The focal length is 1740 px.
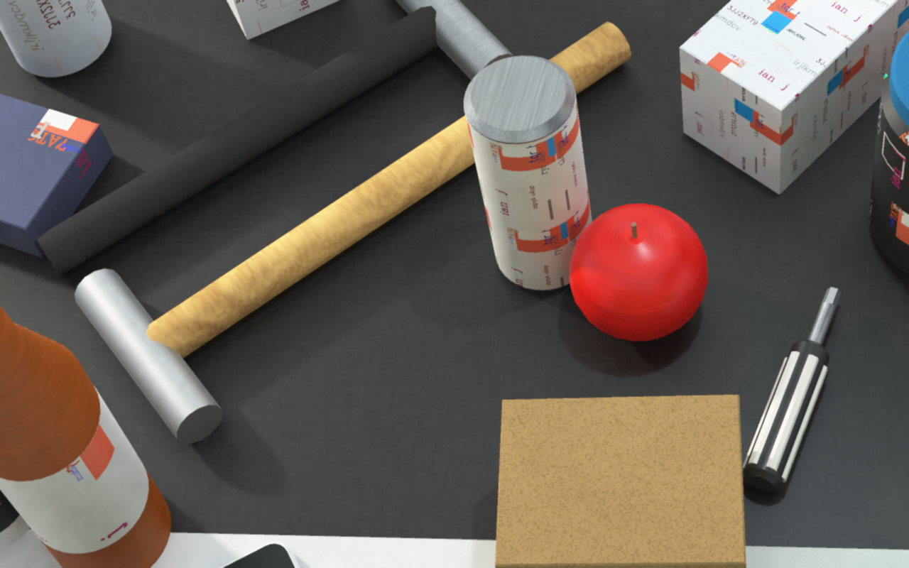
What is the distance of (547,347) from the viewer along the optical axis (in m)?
0.894

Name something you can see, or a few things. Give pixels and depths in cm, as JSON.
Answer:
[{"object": "hammer", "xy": [287, 260], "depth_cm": 91.9}, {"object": "can", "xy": [529, 167], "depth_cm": 82.0}]

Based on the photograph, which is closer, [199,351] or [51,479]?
[51,479]

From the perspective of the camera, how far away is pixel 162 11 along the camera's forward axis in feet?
3.495

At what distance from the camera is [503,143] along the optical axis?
2.649ft

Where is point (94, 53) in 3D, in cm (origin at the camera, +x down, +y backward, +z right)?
(-13.8, -103.9, -21.5)

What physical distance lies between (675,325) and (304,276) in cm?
20.4

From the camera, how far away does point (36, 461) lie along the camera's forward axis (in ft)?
2.452

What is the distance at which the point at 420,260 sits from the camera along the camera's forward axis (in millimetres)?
935

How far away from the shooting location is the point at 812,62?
2.887 ft

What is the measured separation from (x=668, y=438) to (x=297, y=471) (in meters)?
0.201

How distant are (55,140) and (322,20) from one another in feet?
0.578

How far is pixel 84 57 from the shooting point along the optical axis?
3.397ft

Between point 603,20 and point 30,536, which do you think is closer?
point 30,536

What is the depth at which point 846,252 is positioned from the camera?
35.45 inches

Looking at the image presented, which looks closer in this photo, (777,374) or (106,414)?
(106,414)

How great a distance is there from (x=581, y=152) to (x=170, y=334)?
235mm

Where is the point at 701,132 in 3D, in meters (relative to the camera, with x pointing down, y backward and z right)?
(-0.082, -0.942, 0.134)
